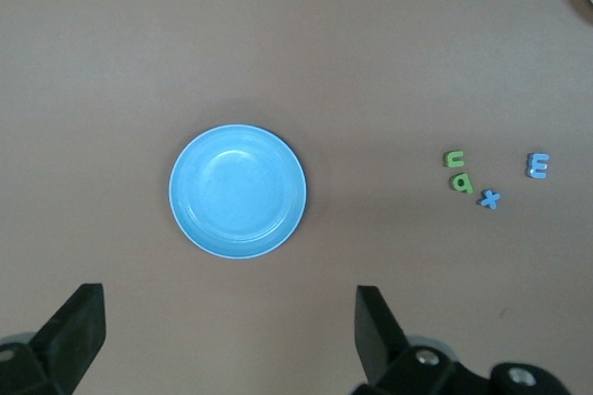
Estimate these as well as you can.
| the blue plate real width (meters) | 0.20 |
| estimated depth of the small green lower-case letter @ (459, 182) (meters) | 0.64 |
